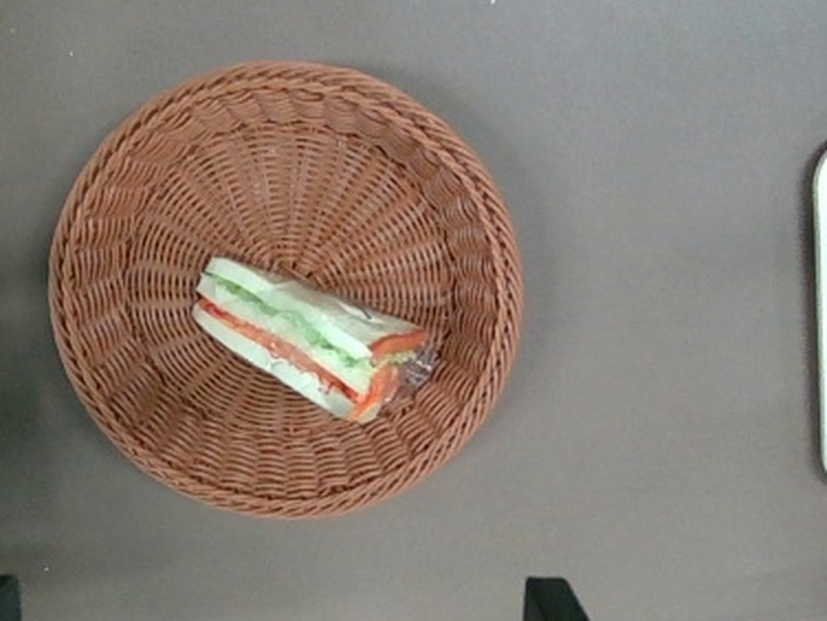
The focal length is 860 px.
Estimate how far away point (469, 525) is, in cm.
63.9
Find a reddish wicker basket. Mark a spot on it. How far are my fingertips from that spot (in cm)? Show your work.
Where the fingertips would meet: at (279, 591), depth ≈ 16.3 cm
Reddish wicker basket: at (128, 199), depth ≈ 54.4 cm
Ahead = object depth − fingertip depth = 54.4 − 16.3 = 38.1 cm
Right of the fingertips ≈ -12.4 cm
Down from the fingertips ≈ -12.8 cm
Straight-line distance = √(ahead² + right² + down²) = √(38.1² + (-12.4)² + (-12.8)²) = 42.1 cm
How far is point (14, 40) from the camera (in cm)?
54.0
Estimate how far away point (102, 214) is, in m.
0.53
